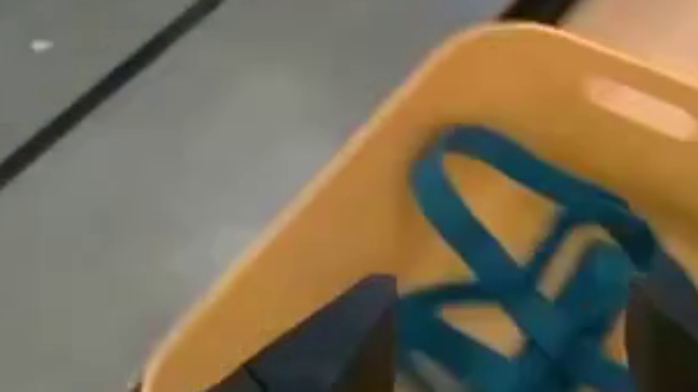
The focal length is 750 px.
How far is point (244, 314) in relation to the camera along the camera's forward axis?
9.89 inches

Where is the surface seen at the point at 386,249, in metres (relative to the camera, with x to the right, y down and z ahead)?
(0.015, 0.021, 0.293)

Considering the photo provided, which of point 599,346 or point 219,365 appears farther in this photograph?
point 599,346

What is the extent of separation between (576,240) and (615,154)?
0.127ft

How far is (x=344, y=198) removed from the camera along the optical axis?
268mm

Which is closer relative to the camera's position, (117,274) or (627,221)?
(627,221)

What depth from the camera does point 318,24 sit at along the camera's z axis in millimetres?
1740

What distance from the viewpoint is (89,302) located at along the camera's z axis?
56.22 inches

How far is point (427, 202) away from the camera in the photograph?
0.931 feet

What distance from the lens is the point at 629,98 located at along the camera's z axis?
0.903ft

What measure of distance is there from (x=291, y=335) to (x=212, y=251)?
1369 mm

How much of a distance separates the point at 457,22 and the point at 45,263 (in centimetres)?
96.8

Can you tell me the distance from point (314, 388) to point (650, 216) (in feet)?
0.832

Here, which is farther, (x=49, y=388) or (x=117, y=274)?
(x=117, y=274)

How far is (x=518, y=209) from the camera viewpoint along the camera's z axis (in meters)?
0.315

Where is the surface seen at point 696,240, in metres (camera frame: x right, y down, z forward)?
(0.136, 0.017, 0.278)

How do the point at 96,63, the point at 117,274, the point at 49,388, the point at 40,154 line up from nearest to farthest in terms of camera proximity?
the point at 49,388, the point at 117,274, the point at 40,154, the point at 96,63

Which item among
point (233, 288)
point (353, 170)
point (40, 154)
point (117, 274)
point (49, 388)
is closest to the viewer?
point (233, 288)

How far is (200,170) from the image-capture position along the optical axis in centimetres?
155.6

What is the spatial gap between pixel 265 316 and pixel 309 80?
1.410 meters

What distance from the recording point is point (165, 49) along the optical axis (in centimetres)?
180.3

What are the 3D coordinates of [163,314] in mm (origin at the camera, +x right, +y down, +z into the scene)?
(-318, 206, 1372)

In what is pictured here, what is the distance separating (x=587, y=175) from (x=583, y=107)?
0.107ft
